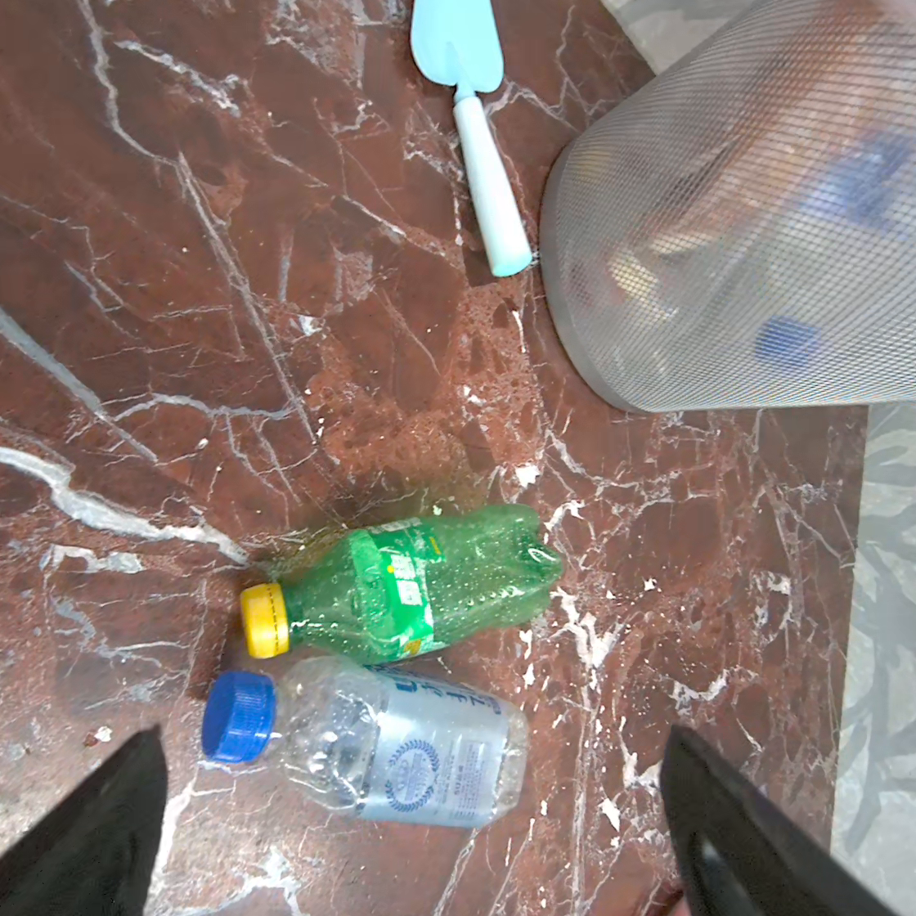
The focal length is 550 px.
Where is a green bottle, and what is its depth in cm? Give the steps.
Pixel: (418, 582)
Edges: (242, 621), (560, 558)
Size in the image = √((560 − 242)² + (621 − 558)²) = 324 px
True size ≈ 15.9 cm
Depth = focal length × true size ÷ size in the image = 550 × 15.9 ÷ 324 = 27.0 cm
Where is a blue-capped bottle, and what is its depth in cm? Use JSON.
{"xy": [401, 746], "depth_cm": 24.3}
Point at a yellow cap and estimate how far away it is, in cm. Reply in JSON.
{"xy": [265, 626], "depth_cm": 23.8}
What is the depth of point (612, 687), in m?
0.409
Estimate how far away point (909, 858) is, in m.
0.595
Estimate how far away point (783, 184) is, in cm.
26.5
